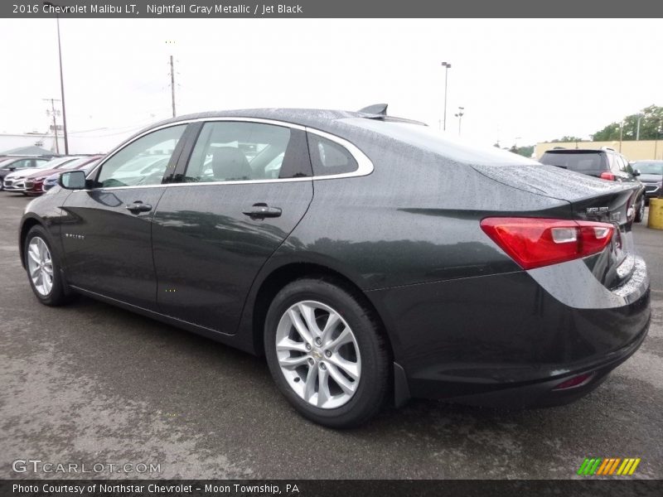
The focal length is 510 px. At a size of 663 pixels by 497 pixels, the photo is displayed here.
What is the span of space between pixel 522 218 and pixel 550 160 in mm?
9113

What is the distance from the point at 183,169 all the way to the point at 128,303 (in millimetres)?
1067

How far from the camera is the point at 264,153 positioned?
2881mm

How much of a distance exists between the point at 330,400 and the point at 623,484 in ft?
4.25

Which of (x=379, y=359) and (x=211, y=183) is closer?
(x=379, y=359)

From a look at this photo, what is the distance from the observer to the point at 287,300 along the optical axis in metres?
2.56

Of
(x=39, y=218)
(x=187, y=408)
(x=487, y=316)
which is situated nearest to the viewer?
(x=487, y=316)

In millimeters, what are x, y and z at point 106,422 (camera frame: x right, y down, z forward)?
(-1132, 878, 2564)

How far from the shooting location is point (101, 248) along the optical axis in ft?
12.1

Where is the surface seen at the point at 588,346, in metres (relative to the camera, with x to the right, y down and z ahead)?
(1.00, 0.38, 1.98)

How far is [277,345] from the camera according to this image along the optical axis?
2.65 meters

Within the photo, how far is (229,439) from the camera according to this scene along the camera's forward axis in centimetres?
243

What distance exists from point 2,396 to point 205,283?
1.27 meters

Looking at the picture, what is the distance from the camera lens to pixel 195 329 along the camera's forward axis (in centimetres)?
313

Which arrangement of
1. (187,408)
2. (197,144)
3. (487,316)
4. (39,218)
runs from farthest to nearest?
(39,218) → (197,144) → (187,408) → (487,316)

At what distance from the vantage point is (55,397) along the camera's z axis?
2.83 m

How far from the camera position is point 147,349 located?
3.53 meters

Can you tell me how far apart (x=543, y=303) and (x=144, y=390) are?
7.22 feet

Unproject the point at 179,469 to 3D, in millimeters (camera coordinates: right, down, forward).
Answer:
(-658, 955, 2205)

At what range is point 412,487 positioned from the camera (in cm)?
209

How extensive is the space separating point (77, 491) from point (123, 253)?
177cm

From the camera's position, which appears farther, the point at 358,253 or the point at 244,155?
the point at 244,155

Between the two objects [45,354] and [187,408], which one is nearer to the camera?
[187,408]
